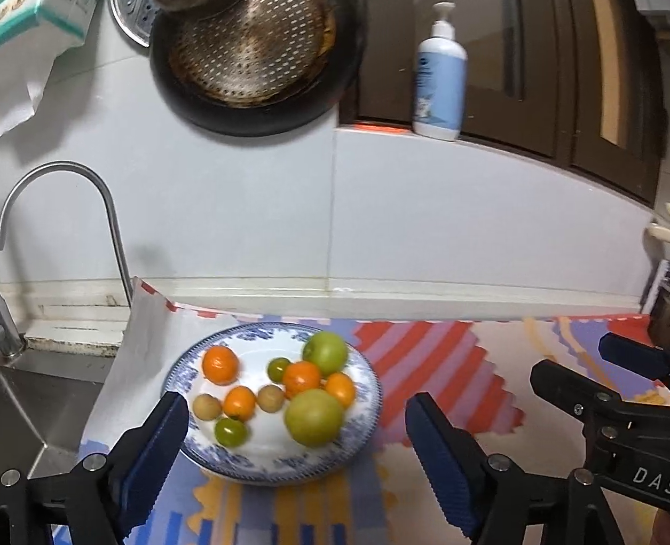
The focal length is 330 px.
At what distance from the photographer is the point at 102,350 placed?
13.73 inches

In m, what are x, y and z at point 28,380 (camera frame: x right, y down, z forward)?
(-0.412, 0.135, 0.280)

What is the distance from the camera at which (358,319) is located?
0.430 metres

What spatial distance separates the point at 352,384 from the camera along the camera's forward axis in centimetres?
29.7

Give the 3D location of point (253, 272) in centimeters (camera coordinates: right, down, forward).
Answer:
(-10.3, -0.1, 40.7)

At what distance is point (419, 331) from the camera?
421 mm

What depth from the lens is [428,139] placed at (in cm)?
35.6

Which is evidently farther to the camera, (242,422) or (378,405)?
(378,405)

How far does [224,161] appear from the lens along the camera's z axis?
34.2cm

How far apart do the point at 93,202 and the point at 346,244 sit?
1.101ft

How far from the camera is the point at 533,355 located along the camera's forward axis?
39.6 cm

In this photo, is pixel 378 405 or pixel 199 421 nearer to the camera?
pixel 199 421

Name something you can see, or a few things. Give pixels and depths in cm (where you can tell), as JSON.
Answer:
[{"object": "blue-patterned white plate", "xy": [247, 467], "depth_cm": 21.8}, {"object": "dark pan", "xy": [255, 48], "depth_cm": 25.4}, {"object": "tissue pack", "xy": [13, 5]}, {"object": "pump bottle", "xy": [440, 80], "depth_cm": 32.9}]

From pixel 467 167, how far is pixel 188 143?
0.330 metres

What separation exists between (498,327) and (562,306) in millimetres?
152

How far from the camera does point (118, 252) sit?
27.7cm

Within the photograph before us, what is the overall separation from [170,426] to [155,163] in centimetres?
34.2

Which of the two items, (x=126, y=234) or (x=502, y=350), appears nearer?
(x=126, y=234)
